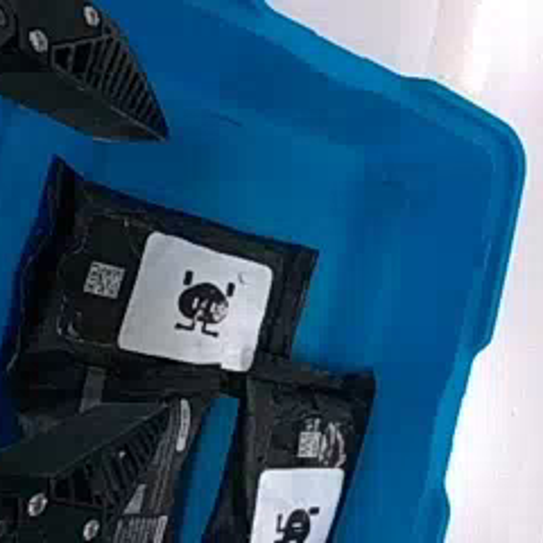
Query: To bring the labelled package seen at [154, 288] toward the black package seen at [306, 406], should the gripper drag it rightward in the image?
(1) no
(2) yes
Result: 2
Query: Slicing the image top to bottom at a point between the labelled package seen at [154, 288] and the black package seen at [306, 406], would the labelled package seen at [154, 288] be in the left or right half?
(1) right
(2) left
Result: 2
